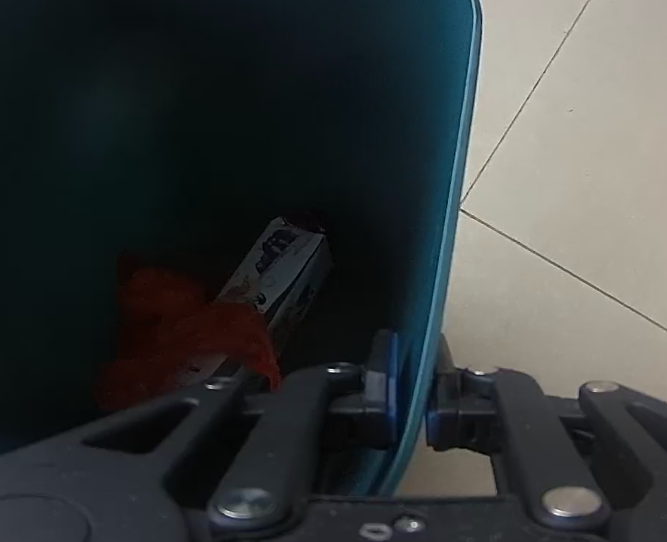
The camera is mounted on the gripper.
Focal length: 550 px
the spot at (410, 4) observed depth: 169 mm
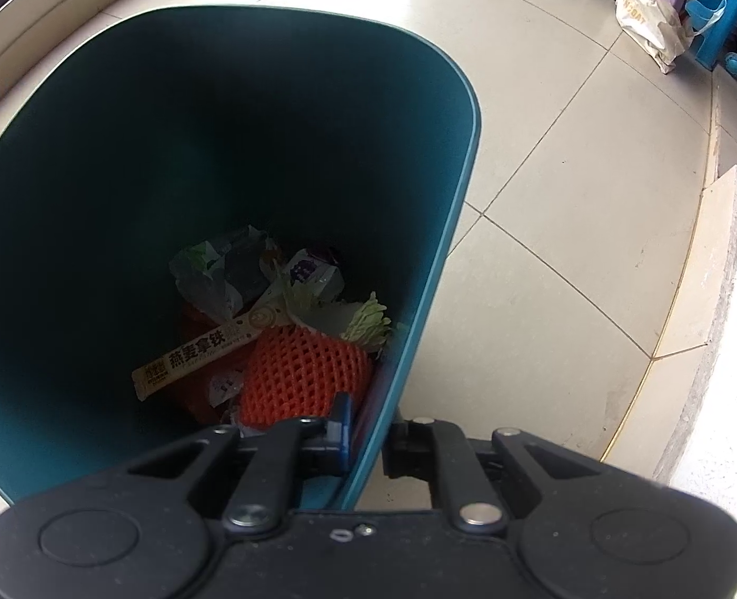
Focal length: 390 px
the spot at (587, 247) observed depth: 420 mm
